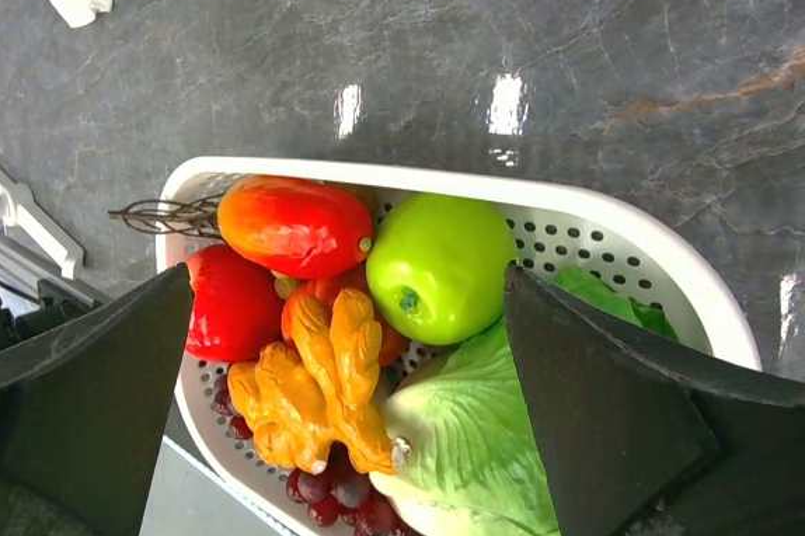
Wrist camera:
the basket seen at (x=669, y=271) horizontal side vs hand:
right
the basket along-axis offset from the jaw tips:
0.9 inches
